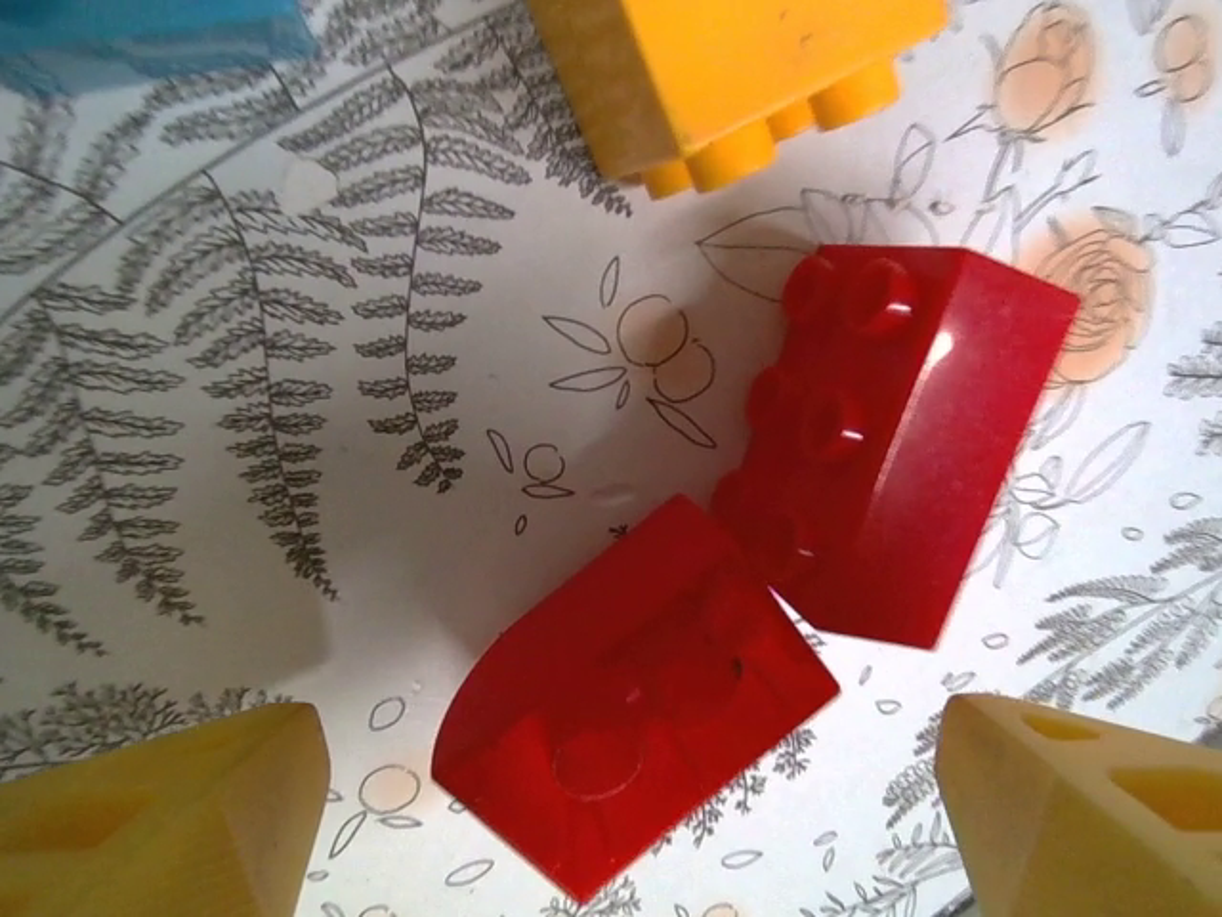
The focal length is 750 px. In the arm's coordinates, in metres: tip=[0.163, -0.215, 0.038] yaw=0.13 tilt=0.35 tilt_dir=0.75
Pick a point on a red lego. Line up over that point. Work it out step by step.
Red lego: at (640, 698)
Going straight down, the gripper lands at: (623, 716)
Gap right in the image ~ 0.002 m
Gap up in the image ~ 0.003 m
Image right, in the arm's axes = (cos(yaw), sin(yaw)) = (cos(0.13), sin(0.13)) = (0.992, 0.130)
Image up, in the arm's axes = (-sin(yaw), cos(yaw)) = (-0.130, 0.992)
Move = gap right * image right + gap up * image up = 0.002 * (0.992, 0.130) + 0.003 * (-0.130, 0.992) = (0.002, 0.003) m
Goal = tip + move = (0.163, -0.215) + (0.002, 0.003) = (0.165, -0.212) m
Distance to move = sqrt(0.002**2 + 0.003**2) = 0.004 m
Lined up before the move (within 0.02 m)? 0.004 < 0.02, so yes
